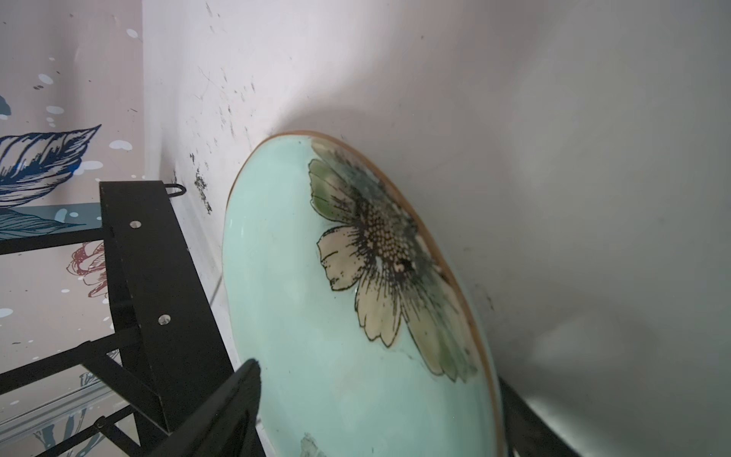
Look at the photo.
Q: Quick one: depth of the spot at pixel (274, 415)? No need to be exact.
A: Roughly 184 mm.
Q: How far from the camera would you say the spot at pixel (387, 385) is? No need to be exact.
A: 121 mm from the camera.
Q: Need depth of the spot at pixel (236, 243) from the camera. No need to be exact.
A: I'd say 178 mm.
